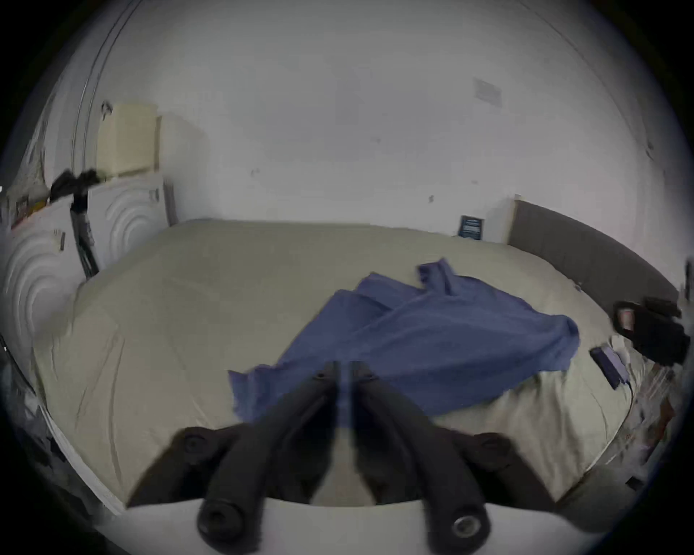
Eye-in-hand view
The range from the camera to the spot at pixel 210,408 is 18 cm.
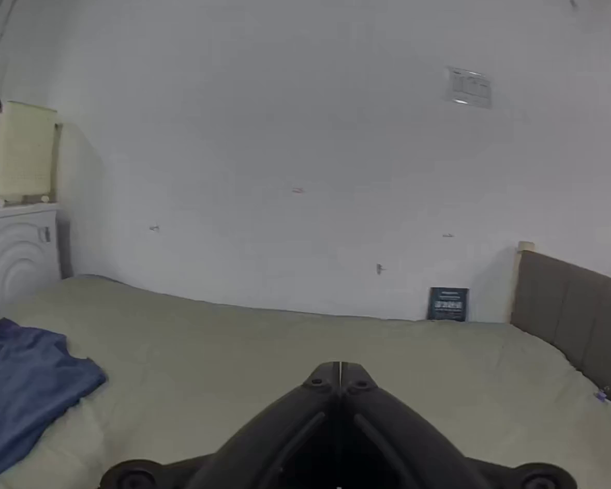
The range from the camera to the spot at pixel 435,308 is 111 cm.
